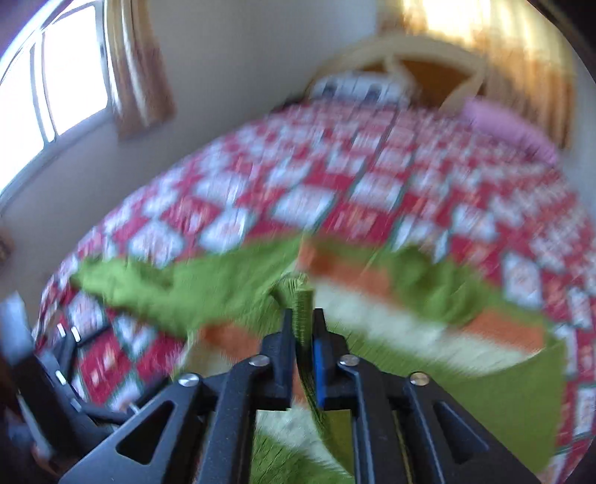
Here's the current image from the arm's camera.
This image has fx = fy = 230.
> Can you tell how far the spot at (208, 225) is from the camera? Tell me briefly.
Depth: 36.5 cm.
> I'd like the distance from the camera to the spot at (364, 69). Tell me briefly.
112.3 cm.
> Tell me the distance between the camera and the spot at (404, 171). Tell me briefly.
43.4 cm from the camera.
> The spot at (415, 189) or the spot at (304, 155), which one's closer? Answer in a sentence.
The spot at (415, 189) is in front.
> which one closer to camera, the spot at (170, 358) or the spot at (369, 196)? Tell me briefly.
Going with the spot at (170, 358).
